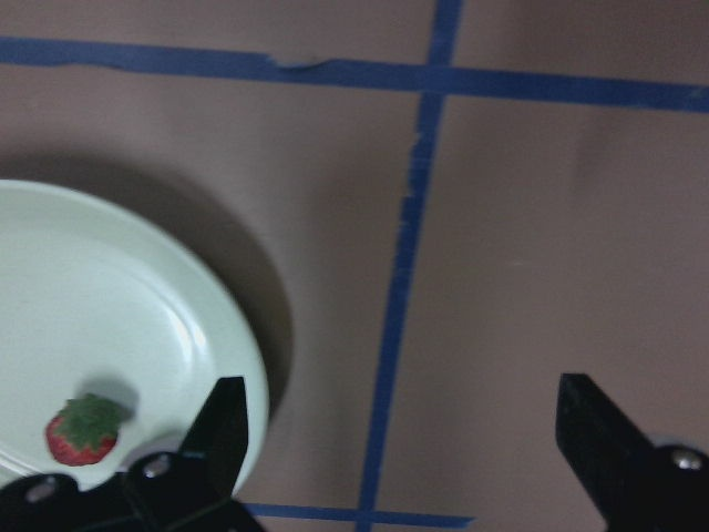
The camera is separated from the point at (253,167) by 0.209 metres.
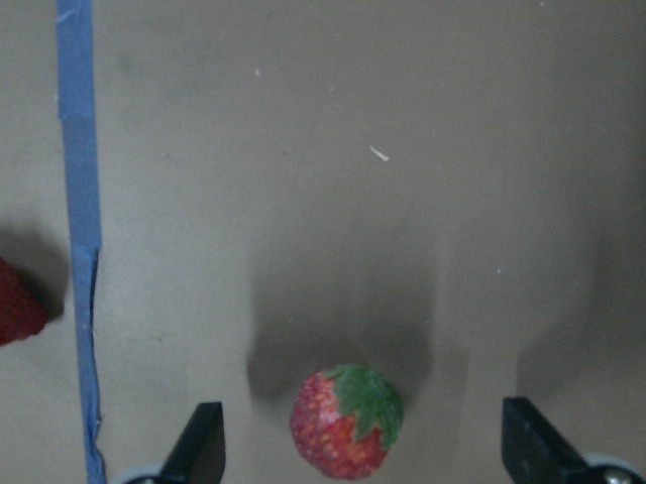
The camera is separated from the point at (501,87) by 0.131 metres.
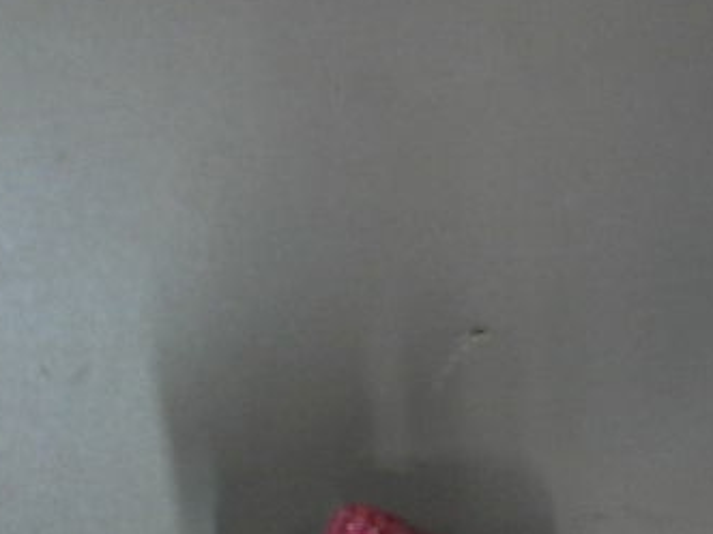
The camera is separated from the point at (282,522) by 0.156 metres.
